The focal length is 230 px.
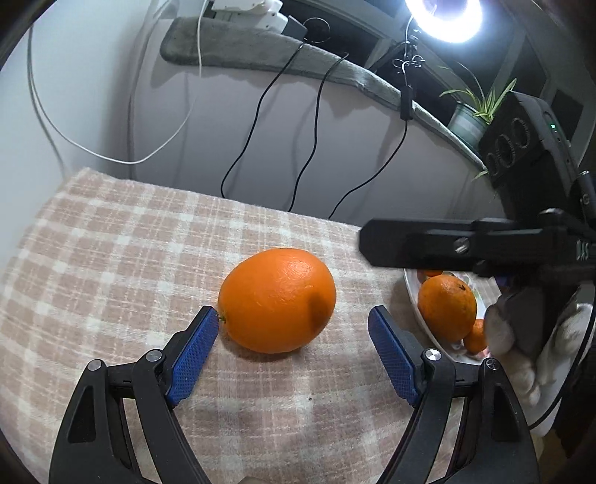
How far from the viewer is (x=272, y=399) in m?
0.123

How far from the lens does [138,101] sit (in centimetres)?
25.8

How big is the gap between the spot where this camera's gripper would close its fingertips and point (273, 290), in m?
0.023

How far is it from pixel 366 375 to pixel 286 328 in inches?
3.75

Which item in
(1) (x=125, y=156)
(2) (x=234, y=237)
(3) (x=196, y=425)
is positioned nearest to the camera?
(3) (x=196, y=425)

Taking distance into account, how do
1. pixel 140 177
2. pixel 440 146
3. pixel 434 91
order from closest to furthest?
pixel 140 177
pixel 440 146
pixel 434 91

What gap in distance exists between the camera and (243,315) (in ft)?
0.369

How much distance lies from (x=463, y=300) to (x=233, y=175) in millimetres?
410

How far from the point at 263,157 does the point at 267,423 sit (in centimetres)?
39.4

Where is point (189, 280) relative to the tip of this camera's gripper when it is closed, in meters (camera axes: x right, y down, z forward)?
(-0.077, -0.010, 0.026)

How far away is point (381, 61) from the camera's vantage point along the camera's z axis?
0.341 meters

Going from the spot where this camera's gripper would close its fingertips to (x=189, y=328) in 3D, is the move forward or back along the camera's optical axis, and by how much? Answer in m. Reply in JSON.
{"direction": "back", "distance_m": 0.039}

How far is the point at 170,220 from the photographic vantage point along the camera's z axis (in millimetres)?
184

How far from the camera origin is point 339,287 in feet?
0.687

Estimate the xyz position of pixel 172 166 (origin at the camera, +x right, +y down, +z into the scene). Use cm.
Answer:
(-22.7, -15.1, 36.8)

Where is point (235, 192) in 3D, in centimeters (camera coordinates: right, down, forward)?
(-11.6, -11.0, 43.8)

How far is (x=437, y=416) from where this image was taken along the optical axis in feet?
0.138

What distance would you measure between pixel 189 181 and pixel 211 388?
15.20 inches

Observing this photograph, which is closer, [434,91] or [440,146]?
[440,146]

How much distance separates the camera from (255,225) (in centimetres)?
21.9

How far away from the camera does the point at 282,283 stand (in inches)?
4.59

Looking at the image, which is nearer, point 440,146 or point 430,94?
point 440,146

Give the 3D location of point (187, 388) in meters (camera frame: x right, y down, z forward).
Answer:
(-0.042, 0.056, 0.071)

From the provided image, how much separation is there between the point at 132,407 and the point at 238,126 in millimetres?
392

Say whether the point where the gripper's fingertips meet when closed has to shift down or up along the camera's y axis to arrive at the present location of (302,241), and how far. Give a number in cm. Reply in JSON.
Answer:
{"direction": "up", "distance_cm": 4.1}

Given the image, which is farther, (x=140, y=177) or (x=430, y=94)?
(x=430, y=94)

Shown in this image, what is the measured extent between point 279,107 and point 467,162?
475mm
